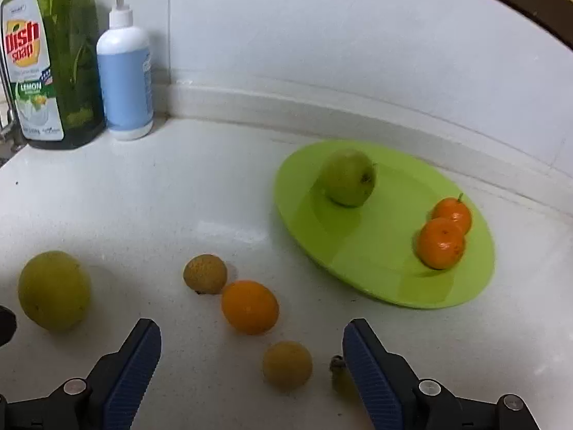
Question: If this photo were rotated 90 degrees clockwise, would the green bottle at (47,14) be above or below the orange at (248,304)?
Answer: above

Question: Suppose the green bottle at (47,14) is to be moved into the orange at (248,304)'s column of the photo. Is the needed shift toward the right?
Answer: yes

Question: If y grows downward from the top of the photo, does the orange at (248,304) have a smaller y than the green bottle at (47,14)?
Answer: no

